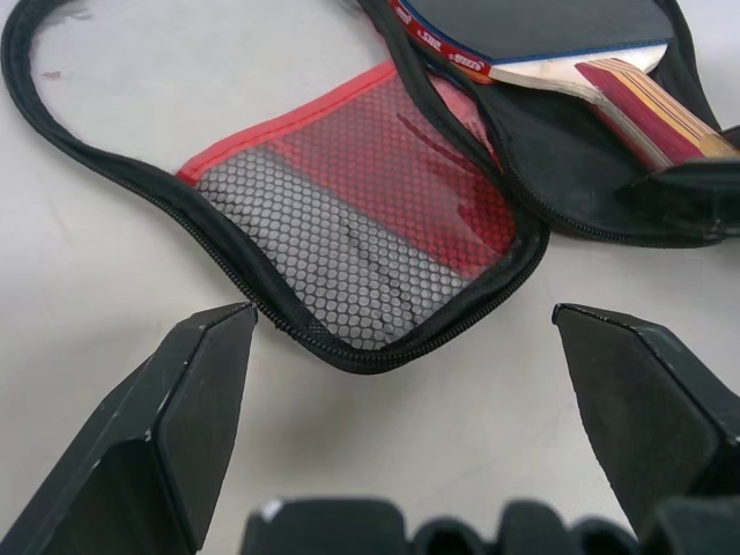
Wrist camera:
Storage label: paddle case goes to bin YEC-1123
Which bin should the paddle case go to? Bin YEC-1123
From this vantage point, how far off is the opened case at (347, 220)? A rough figure will do. 160 mm
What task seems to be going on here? The gripper seems to be packing or unpacking a table tennis paddle and its case.
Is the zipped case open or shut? The case is unzipped and lying open.
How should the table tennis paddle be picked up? Grip it by its handle and avoid scraping the rubber face.
